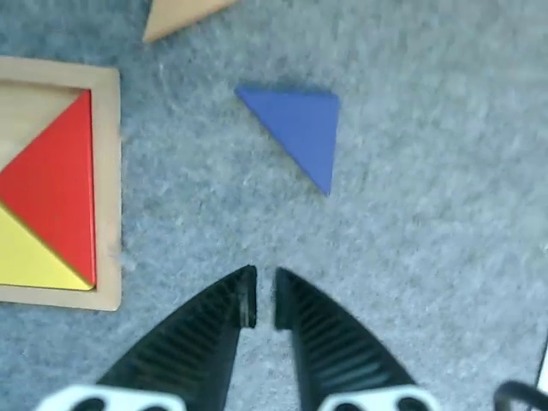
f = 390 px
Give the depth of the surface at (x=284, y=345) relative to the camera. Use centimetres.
I'd estimate 22.2 centimetres.
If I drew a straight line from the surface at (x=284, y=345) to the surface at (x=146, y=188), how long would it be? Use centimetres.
Looks like 11.6 centimetres.
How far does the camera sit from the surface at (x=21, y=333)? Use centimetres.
It's 21.5 centimetres away.
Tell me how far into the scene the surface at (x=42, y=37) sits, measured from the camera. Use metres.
0.177 metres.
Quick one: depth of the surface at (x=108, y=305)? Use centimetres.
The camera is 20.3 centimetres from the surface at (x=108, y=305).
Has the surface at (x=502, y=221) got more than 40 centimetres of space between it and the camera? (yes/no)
no
